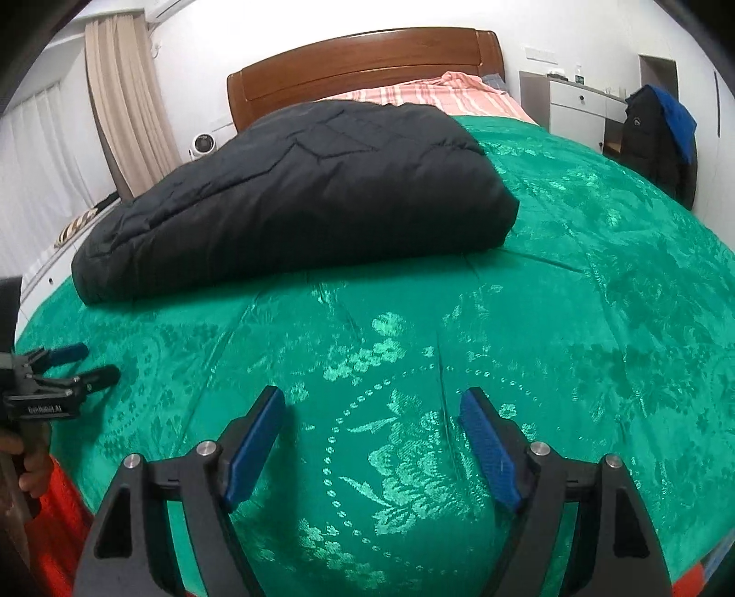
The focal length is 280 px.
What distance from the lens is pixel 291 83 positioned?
4.599 feet

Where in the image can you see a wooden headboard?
[368, 60]

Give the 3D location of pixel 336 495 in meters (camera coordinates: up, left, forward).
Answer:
(-0.072, 0.013, 0.097)

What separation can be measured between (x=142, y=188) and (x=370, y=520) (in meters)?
2.585

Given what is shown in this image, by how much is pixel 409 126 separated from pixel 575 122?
1.859m

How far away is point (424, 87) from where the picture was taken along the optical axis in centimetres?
124.7

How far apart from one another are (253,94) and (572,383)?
231.8 centimetres

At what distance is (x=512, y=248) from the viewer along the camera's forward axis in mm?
186

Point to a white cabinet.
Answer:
(579, 116)

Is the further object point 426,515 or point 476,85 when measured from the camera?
point 476,85

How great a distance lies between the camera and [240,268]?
0.647 ft

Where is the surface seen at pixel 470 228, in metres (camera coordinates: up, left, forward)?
(0.055, -0.062, 0.163)

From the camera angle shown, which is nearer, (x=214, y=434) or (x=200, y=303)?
(x=214, y=434)

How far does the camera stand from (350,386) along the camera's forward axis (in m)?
0.132

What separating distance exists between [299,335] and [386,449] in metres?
0.083

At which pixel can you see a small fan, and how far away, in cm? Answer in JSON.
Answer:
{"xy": [200, 143], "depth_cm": 166.5}

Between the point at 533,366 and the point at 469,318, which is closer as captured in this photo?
the point at 533,366

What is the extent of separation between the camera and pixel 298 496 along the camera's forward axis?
98mm

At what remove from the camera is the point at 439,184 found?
5.84 inches

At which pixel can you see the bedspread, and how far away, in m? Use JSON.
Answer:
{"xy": [551, 299], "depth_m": 0.147}

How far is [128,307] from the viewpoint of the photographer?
0.227 meters
